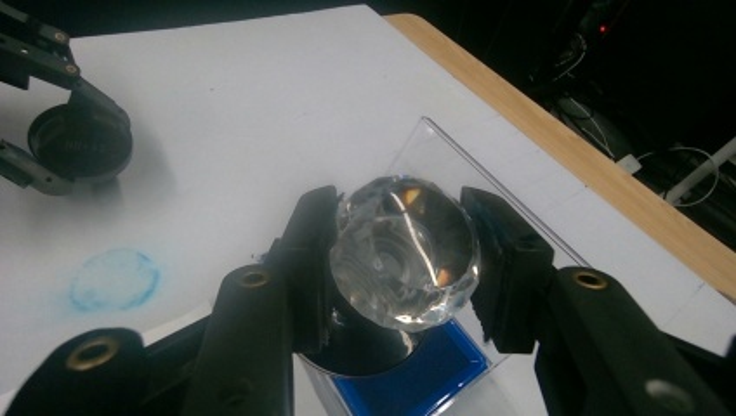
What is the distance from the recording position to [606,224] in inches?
13.36

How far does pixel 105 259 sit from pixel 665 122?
187.8 centimetres

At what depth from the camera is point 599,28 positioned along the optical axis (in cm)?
164.3

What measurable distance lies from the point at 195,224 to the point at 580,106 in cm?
197.9

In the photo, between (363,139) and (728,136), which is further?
(728,136)

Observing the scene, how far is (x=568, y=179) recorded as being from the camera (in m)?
0.370

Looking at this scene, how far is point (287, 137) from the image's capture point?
0.342 meters

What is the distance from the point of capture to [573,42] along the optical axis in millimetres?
1631

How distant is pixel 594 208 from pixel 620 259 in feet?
0.181

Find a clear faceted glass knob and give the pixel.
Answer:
(405, 253)

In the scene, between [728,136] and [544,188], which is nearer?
[544,188]

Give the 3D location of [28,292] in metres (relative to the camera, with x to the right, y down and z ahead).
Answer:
(-0.200, 0.050, 0.221)

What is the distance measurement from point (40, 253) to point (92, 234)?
29mm

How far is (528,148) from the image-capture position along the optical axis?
393 mm

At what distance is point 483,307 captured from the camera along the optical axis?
88mm

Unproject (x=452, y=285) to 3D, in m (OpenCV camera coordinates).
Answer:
(0.019, 0.017, 0.085)

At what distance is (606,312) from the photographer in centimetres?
6.1

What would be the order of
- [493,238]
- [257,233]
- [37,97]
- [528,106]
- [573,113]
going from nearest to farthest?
[493,238], [257,233], [37,97], [528,106], [573,113]
